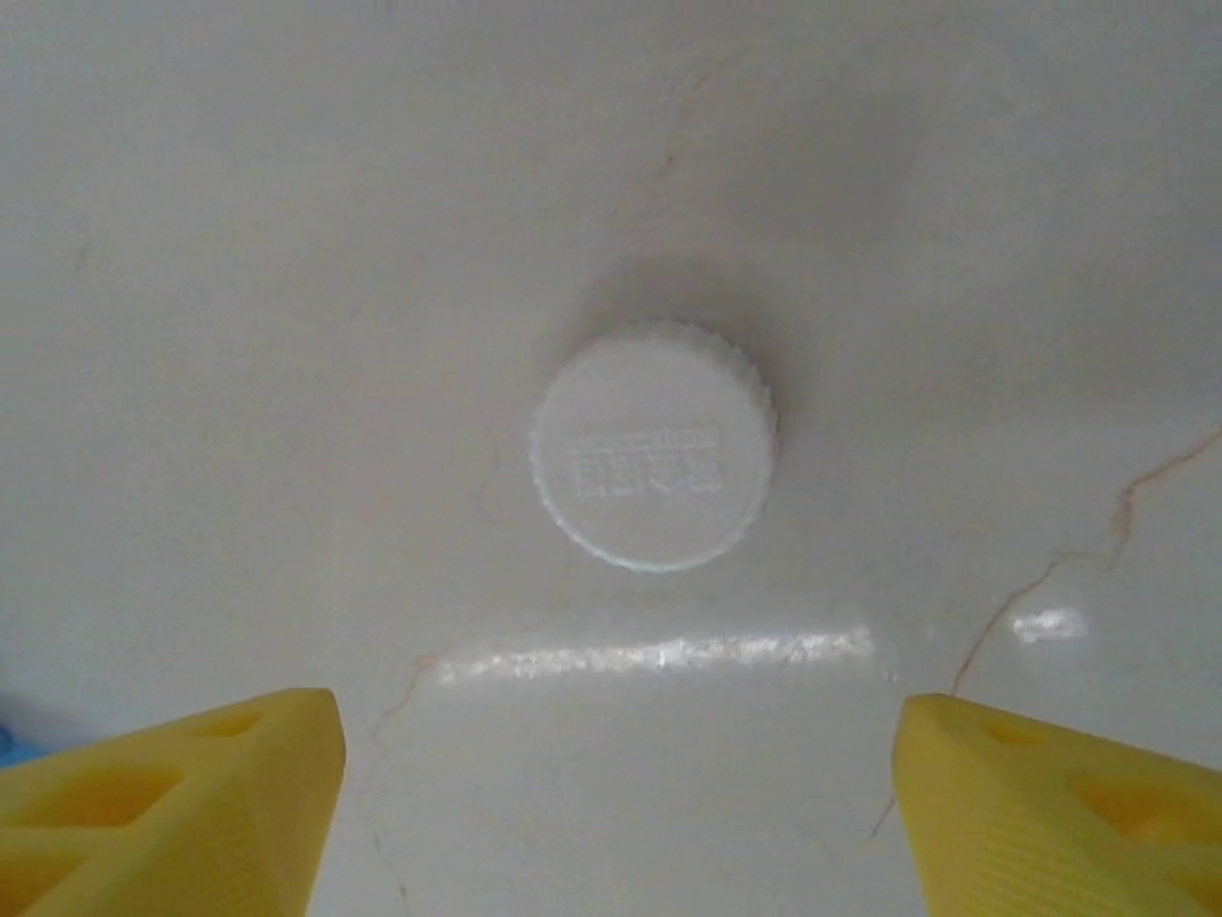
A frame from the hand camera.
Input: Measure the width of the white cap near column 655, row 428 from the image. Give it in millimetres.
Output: 40
